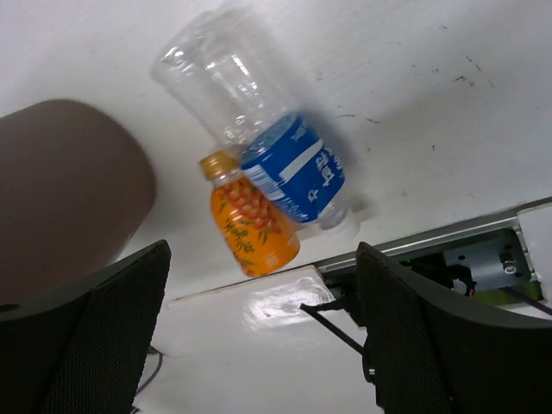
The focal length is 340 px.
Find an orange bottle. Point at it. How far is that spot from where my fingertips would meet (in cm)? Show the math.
Where the fingertips would meet: at (261, 249), depth ≈ 14.9 cm
Orange bottle: at (261, 239), depth ≈ 29.7 cm
Forward = object depth − fingertip depth = 29.7 − 14.9 = 14.8 cm
Right of the fingertips ≈ -0.6 cm
Down from the fingertips ≈ 0.7 cm
Straight-line distance = √(forward² + right² + down²) = √(14.8² + (-0.6)² + 0.7²) = 14.8 cm
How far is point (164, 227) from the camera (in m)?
0.421
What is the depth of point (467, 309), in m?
0.076
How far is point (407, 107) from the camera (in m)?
0.260
